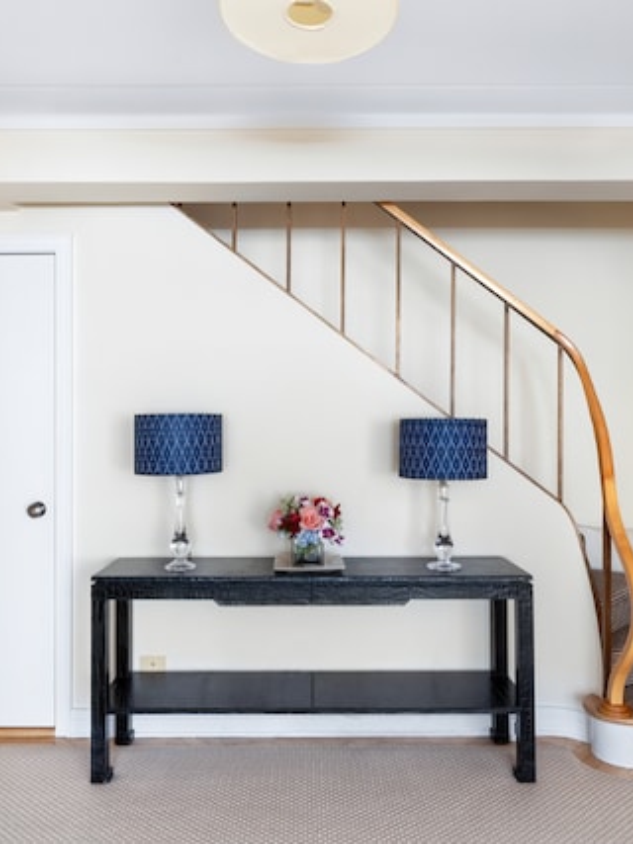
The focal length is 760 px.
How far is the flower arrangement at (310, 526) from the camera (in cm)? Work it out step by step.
Opposite edges: (268, 523), (343, 523)
Actual size ~ 28.0 cm
Size in the image = 343 - 268 = 75 px
Distance = focal length * actual size / size in the image = 760 * 28.0 / 75 = 283.7 cm
